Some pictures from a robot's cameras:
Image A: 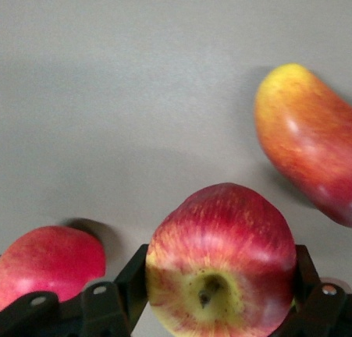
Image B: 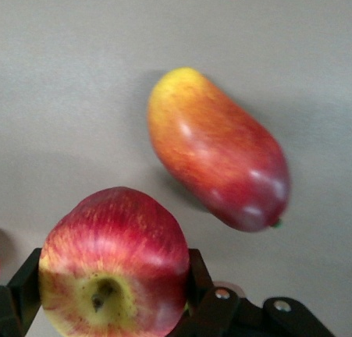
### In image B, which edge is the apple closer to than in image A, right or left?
Left

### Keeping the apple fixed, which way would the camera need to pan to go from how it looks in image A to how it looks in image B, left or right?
Right

